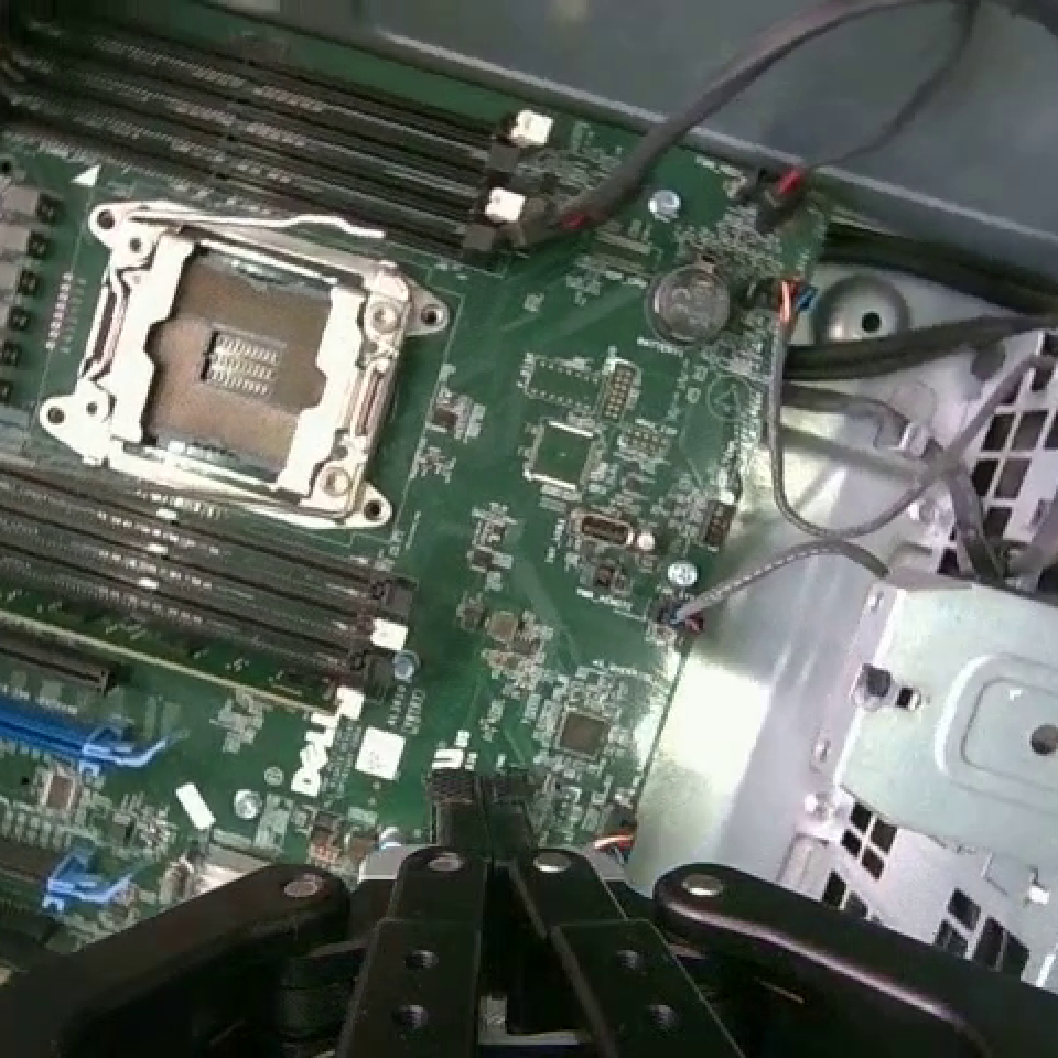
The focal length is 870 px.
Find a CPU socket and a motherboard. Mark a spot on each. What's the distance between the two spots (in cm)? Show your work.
CPU socket: at (234, 380), depth ≈ 24.1 cm
Motherboard: at (197, 497), depth ≈ 24.3 cm
Difference across the image ≈ 3.4 cm
Depth difference = 24.3 − 24.1 = 0.2 cm
Distance = √(difference across the image² + depth difference²) = √(3.4² + 0.2²) = 3.4 cm
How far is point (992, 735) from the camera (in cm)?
16.4
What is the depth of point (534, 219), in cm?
21.7
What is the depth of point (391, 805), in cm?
25.2
